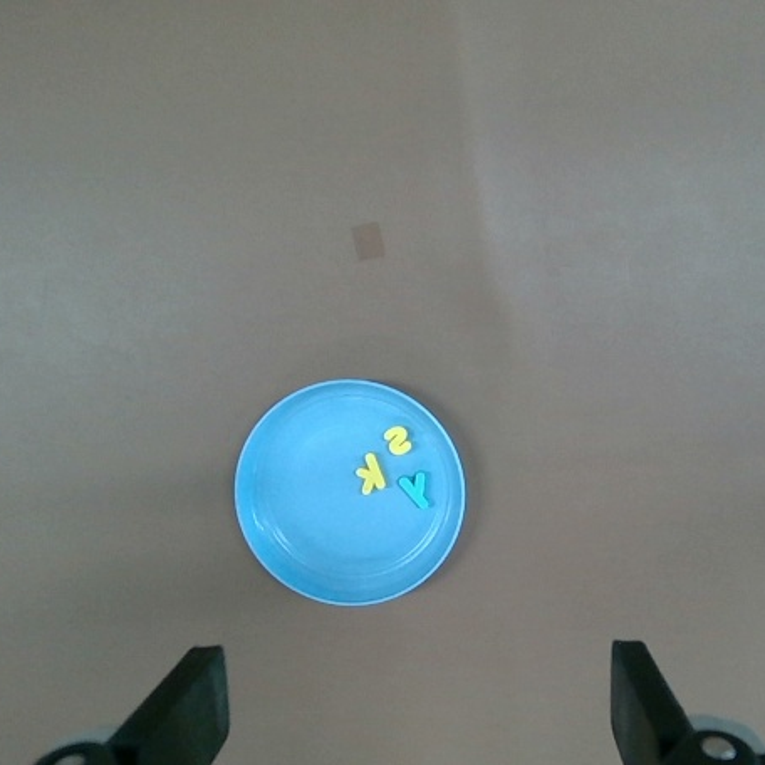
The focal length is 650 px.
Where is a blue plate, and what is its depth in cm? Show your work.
Position in the image: (348, 478)
Endpoints: (235, 492), (463, 492)
Apparent size = 463 − 235 = 228 px
Actual size ≈ 19.6 cm
Depth = focal length × actual size ÷ apparent size = 650 × 19.6 ÷ 228 = 55.9 cm
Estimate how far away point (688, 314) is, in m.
0.567
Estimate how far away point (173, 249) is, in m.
0.556
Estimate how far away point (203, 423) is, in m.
0.574
